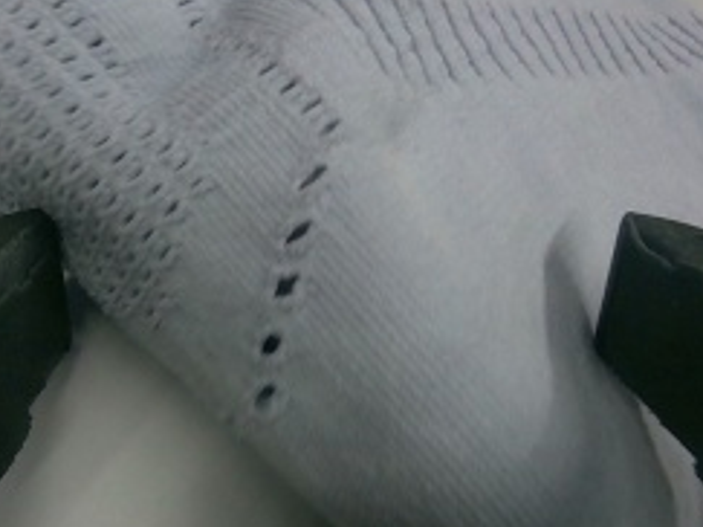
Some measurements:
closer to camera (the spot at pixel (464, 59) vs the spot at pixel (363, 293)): The spot at pixel (363, 293)
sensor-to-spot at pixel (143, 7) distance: 7.6 cm
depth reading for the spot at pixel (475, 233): 8.6 cm
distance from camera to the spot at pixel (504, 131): 9.7 cm
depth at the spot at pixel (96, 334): 9.5 cm
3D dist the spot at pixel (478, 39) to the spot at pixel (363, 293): 5.0 cm
